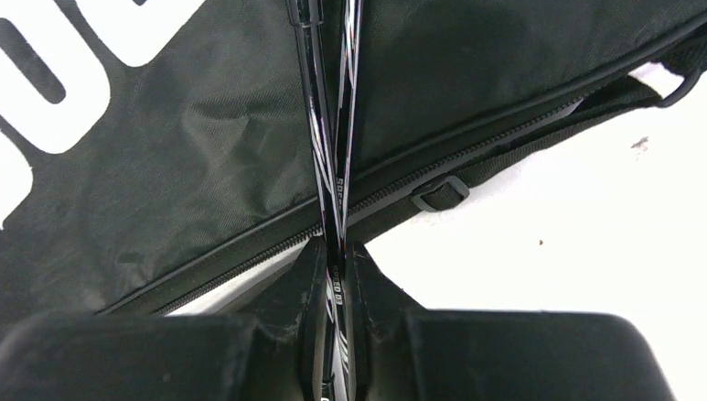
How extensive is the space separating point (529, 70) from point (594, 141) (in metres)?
0.041

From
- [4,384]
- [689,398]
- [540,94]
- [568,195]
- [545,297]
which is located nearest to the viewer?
[4,384]

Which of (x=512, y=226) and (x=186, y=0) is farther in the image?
(x=512, y=226)

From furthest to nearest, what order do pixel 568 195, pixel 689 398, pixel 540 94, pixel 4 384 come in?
pixel 689 398
pixel 568 195
pixel 540 94
pixel 4 384

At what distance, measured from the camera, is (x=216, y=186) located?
0.143 m

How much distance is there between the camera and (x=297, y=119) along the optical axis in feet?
0.431

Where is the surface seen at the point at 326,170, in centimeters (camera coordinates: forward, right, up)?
(13.1, -0.9, 1.0)

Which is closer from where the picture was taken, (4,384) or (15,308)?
(4,384)

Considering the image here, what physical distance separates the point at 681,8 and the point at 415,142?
0.287ft

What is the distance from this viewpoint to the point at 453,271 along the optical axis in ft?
0.566

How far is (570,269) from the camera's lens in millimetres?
175

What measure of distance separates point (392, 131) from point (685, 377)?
8.76 inches

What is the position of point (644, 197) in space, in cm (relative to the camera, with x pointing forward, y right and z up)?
(15.7, 11.4, 0.1)

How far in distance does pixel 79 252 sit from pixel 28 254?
0.81 inches

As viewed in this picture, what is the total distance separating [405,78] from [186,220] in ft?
0.314

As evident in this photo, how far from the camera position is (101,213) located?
0.146m

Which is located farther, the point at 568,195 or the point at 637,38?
the point at 568,195

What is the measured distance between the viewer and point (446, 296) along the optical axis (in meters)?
0.180

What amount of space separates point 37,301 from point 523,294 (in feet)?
0.706

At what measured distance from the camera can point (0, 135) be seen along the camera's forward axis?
12.8 cm

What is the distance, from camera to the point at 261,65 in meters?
0.123

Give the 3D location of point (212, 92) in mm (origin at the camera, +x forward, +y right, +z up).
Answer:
(126, -45, 35)

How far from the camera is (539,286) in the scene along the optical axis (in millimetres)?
179
